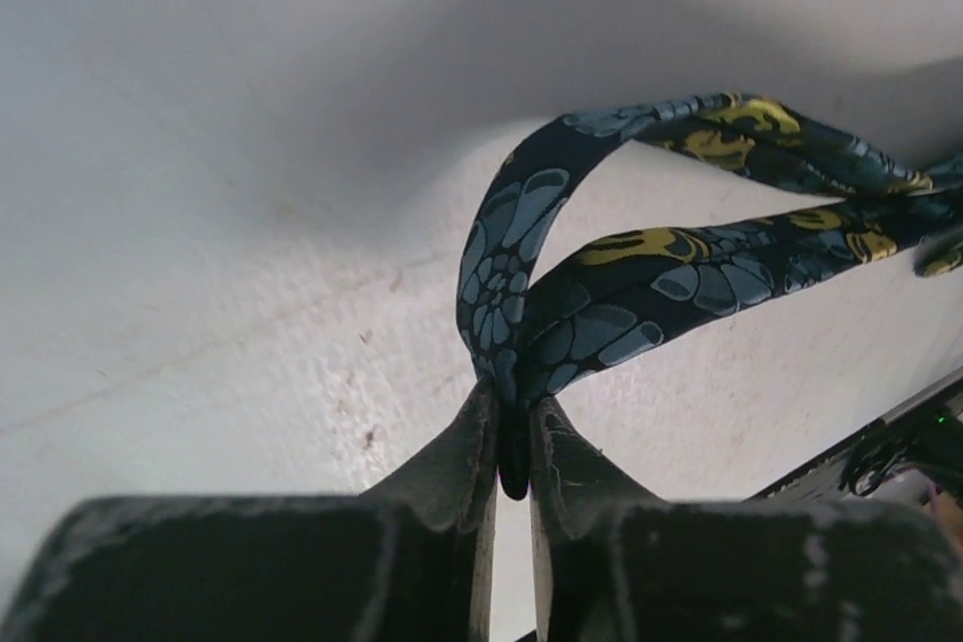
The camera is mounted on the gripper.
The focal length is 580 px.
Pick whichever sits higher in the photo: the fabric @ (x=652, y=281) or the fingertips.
the fabric @ (x=652, y=281)
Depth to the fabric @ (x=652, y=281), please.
6.0 inches
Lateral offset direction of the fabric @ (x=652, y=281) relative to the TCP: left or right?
right
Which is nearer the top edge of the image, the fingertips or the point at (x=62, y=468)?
the fingertips
